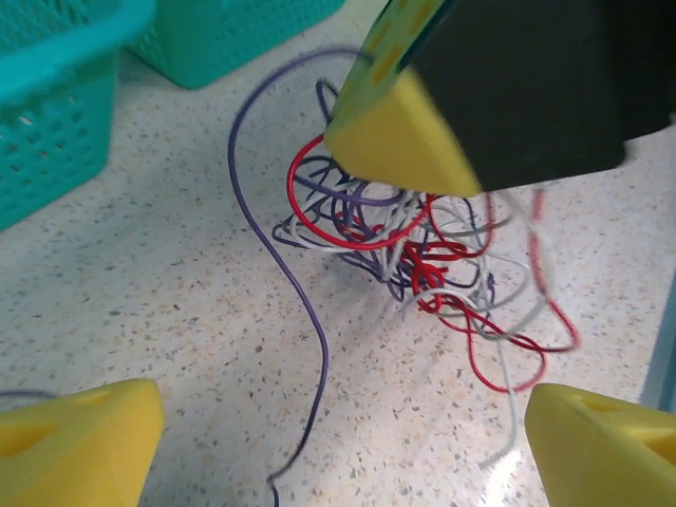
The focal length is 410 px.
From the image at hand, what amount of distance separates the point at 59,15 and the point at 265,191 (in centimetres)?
13.7

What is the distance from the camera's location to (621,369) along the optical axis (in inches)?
9.93

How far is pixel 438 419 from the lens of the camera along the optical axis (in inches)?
8.37

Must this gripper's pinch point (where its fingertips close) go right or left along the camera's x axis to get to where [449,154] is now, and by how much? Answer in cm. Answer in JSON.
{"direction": "right", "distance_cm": 2.3}

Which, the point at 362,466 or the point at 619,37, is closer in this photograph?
the point at 619,37

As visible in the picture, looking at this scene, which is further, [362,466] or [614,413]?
[362,466]

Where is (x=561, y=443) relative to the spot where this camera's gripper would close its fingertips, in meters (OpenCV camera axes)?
(0.043, 0.003, -0.013)

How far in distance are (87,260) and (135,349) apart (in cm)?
5.8

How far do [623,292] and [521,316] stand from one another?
9.0cm

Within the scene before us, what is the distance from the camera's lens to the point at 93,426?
71 millimetres

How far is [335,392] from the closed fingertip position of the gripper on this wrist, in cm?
12.1

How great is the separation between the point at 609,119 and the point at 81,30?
0.177 meters

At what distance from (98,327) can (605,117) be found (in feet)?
0.715

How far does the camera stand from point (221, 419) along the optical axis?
0.191m

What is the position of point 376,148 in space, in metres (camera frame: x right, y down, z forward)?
(0.009, -0.025, 0.099)

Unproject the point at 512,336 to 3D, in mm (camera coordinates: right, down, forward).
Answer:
(106, 51, 248)

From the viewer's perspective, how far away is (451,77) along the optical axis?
0.260ft

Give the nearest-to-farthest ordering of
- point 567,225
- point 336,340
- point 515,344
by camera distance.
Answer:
point 336,340 → point 515,344 → point 567,225

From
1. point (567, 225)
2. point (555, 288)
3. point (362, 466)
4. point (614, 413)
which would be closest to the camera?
point (614, 413)

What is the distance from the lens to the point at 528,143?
88 millimetres

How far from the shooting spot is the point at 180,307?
0.214 metres

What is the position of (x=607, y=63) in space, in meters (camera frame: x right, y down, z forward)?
(0.052, -0.036, 0.078)

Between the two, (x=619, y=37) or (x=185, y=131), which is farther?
(x=185, y=131)

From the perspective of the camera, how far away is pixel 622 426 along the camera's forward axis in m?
0.070

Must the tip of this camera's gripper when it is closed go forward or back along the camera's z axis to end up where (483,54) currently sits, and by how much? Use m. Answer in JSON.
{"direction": "back", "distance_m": 0.017}

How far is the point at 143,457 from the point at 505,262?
0.811 feet

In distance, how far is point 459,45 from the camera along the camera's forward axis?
7.5cm
